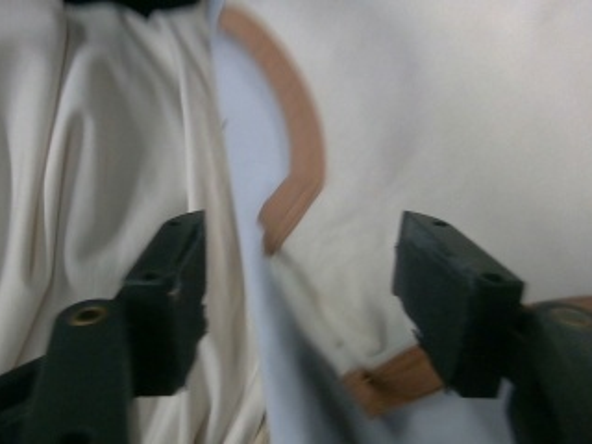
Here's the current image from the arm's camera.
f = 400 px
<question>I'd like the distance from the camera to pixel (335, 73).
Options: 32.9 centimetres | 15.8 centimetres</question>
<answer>15.8 centimetres</answer>
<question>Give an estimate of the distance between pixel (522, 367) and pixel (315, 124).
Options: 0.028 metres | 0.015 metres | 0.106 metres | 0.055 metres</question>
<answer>0.106 metres</answer>
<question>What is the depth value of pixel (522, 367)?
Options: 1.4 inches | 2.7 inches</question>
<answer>2.7 inches</answer>
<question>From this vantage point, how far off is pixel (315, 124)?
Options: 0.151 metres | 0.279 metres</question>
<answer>0.151 metres</answer>
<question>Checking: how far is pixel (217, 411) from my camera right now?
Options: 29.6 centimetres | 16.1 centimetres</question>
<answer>16.1 centimetres</answer>
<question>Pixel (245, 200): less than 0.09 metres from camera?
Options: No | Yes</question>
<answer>No</answer>
